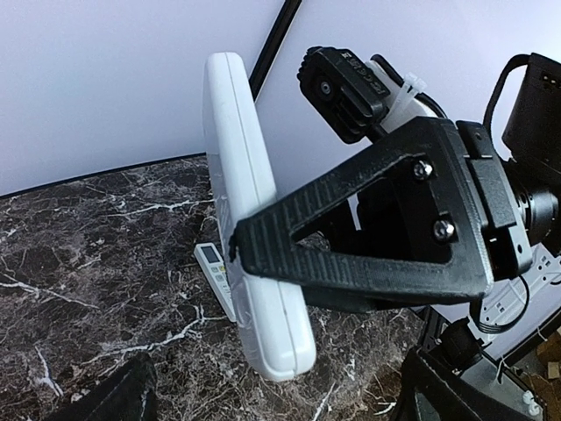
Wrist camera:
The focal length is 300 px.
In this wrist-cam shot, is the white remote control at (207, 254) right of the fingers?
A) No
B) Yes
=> A
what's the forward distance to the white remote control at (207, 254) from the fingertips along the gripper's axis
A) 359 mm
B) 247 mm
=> A
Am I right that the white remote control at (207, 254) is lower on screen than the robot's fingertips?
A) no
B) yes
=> A
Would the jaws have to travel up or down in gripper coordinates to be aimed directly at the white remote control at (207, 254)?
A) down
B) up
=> A
